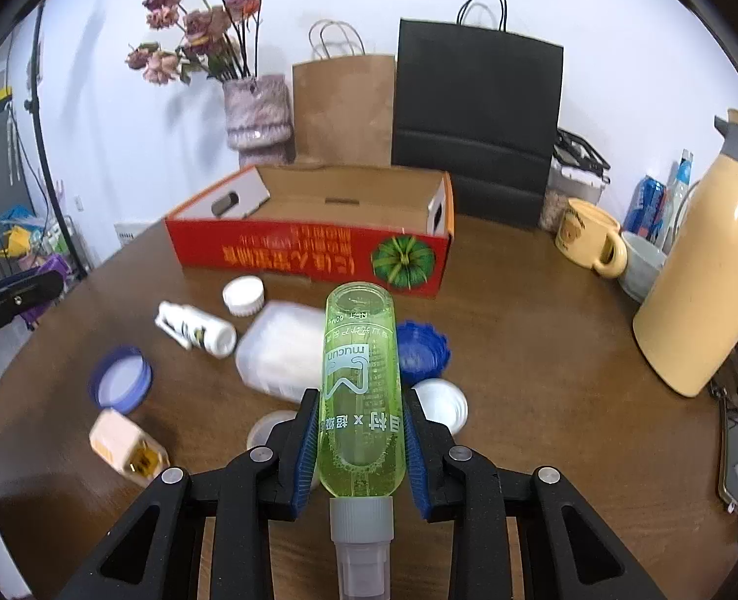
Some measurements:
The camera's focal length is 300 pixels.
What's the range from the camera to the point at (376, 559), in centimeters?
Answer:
approximately 6.7 cm
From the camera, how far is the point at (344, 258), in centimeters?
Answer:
approximately 28.1 cm
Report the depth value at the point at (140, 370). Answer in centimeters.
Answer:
approximately 20.4 cm
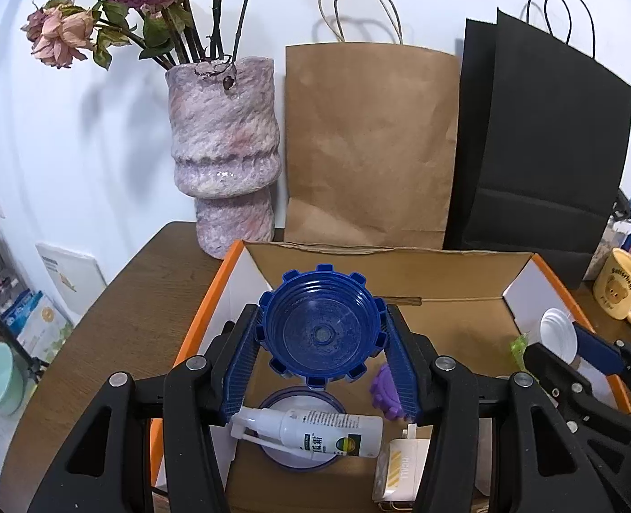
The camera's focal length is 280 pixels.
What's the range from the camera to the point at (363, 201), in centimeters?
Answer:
approximately 31.4 cm
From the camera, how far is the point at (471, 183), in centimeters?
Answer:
approximately 25.4 cm
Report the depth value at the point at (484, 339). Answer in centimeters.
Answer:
approximately 23.9 cm
